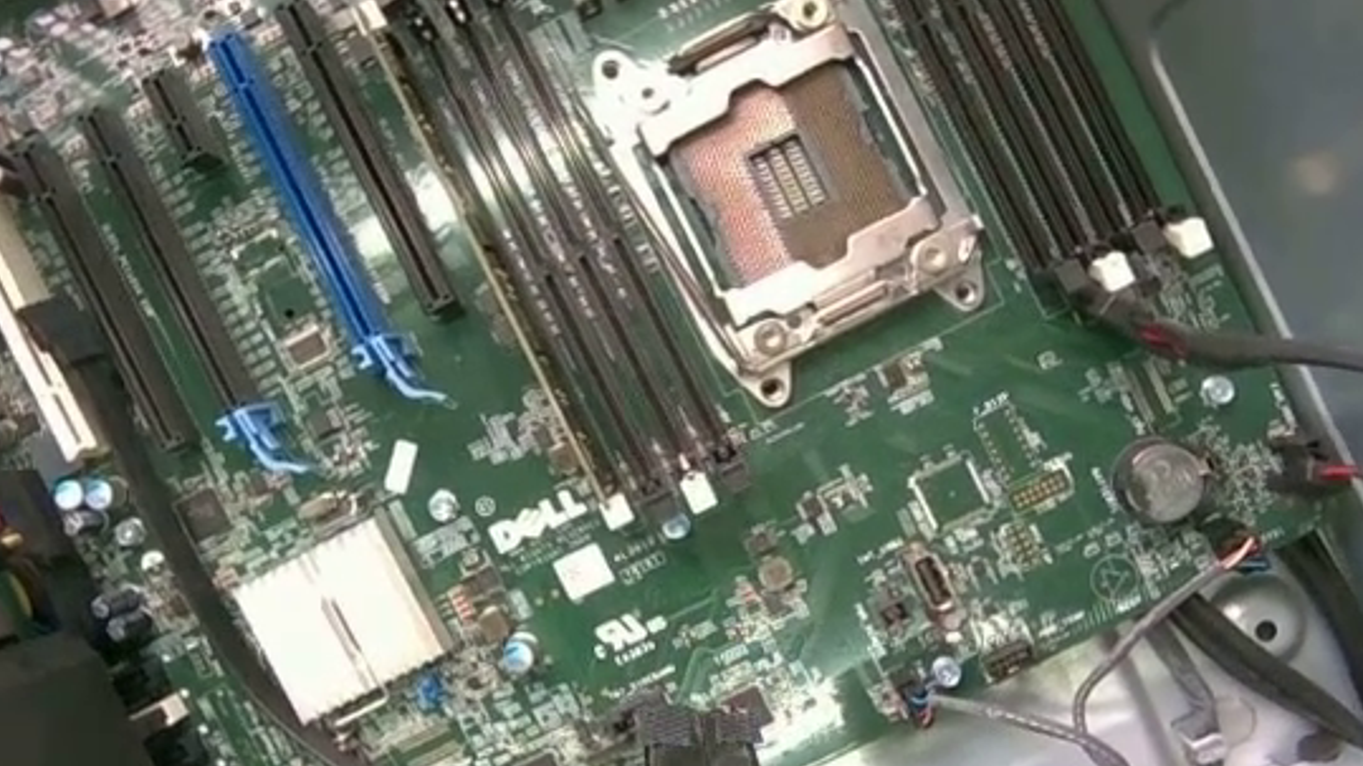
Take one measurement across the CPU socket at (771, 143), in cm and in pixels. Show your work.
Real size ≈ 8.4 cm
Edge pixels: (714, 30), (862, 321)
Size in the image = √((862 - 714)² + (321 - 30)²) = 326 px
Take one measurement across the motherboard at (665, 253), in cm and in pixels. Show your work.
Real size ≈ 30.9 cm
Edge pixels: (78, 547), (1105, 33)
Size in the image = √((1105 - 78)² + (547 - 33)²) = 1148 px
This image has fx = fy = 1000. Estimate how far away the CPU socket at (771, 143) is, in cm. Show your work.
Depth = focal length × real size / size in the image = 1000 × 8.4 / 326 = 25.8 cm
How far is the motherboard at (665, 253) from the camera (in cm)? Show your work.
Depth = focal length × real size / size in the image = 1000 × 30.9 / 1148 = 26.9 cm
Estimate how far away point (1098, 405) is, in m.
0.26
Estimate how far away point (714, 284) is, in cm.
26.0
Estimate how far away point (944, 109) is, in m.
0.26
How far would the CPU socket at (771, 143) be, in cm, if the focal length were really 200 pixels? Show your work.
Depth = focal length × real size / size in the image = 200 × 8.4 / 326 = 5.2 cm
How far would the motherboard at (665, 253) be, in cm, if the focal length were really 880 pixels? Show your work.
Depth = focal length × real size / size in the image = 880 × 30.9 / 1148 = 23.7 cm
